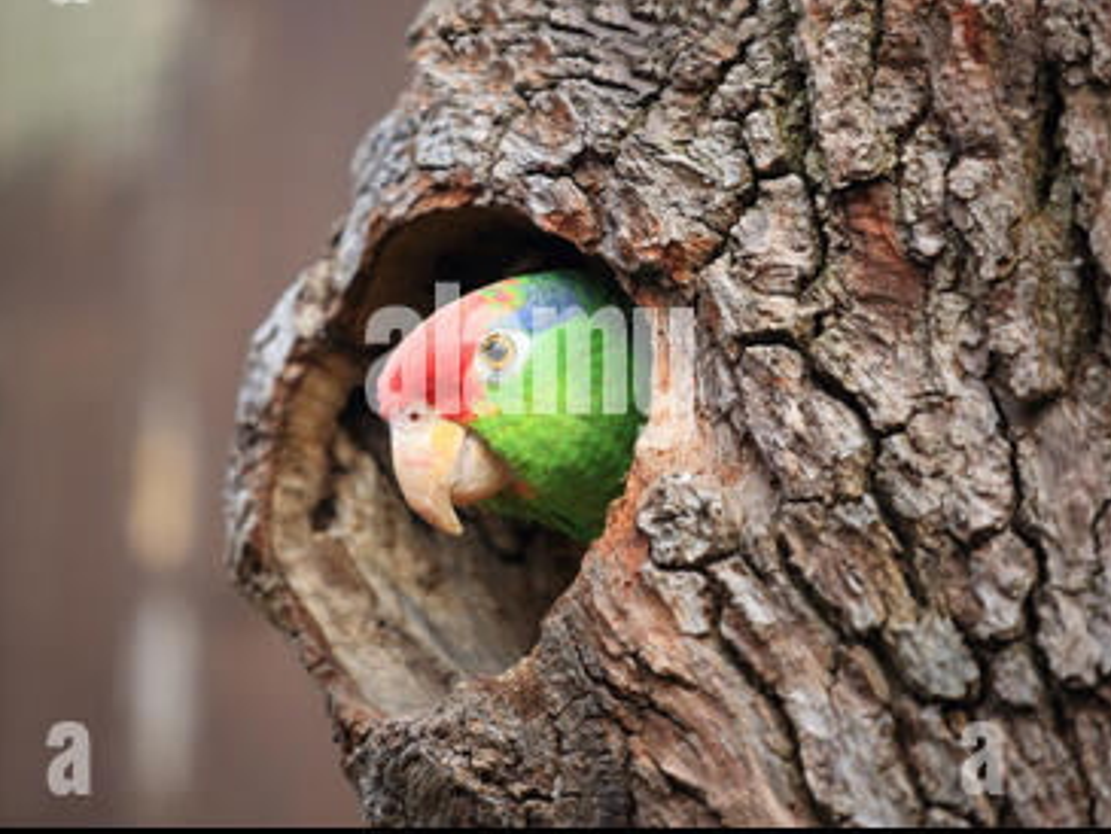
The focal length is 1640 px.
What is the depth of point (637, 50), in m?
0.282
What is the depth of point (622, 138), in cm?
27.6
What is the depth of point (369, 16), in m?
0.429
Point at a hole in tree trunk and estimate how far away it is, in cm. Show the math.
Pixel: (360, 515)
Endpoints: (397, 710), (421, 217)
Size in pixels = √((421 − 397)² + (710 − 217)²) = 494 px
Real size ≈ 10.0 cm
Depth = focal length × real size / size in pixels = 1640 × 10.0 / 494 = 33.2 cm
